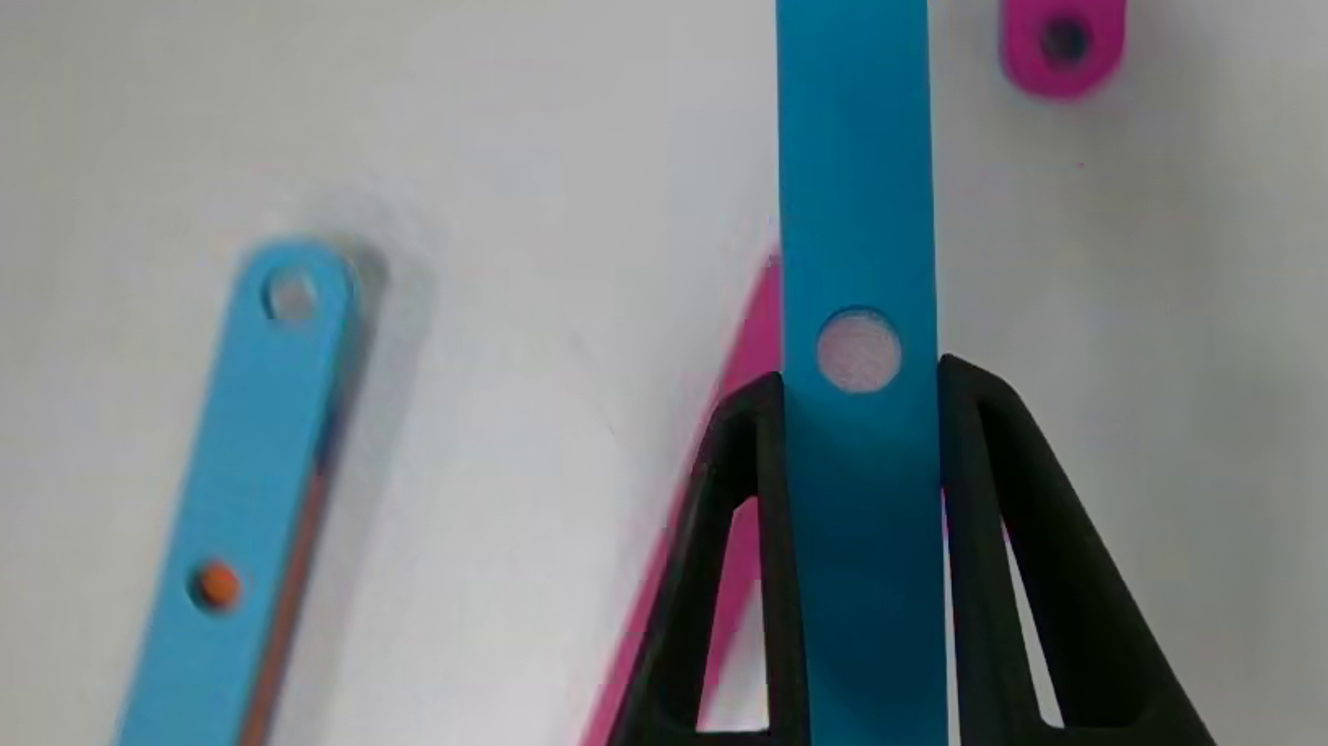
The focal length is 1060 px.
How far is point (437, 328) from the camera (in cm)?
18.8
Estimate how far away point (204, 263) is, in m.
0.190
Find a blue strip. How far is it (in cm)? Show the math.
Pixel: (854, 10)
Edges: (784, 370), (934, 365)
Apparent size = √((934 - 784)² + (370 - 365)²) = 150 px
Real size ≈ 1.8 cm
Depth = focal length × real size / apparent size = 1060 × 1.8 / 150 = 12.7 cm
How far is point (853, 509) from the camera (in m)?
0.127
